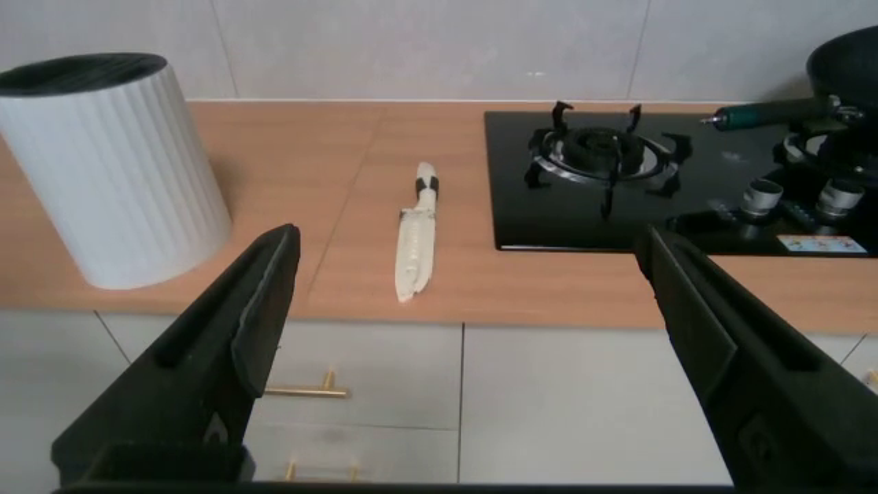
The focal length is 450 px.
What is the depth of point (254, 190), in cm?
60.0
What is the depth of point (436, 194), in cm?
57.9
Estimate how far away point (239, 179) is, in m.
0.624
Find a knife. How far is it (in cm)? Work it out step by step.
Position in the image: (417, 236)
Edge pixels: (400, 231), (435, 234)
Apparent span = sqrt((435 - 400)^2 + (234 - 231)^2) = 35 px
True span: about 4.0 cm
Distance from the camera = focal length * true span / apparent span = 450 * 4.0 / 35 = 51.4 cm
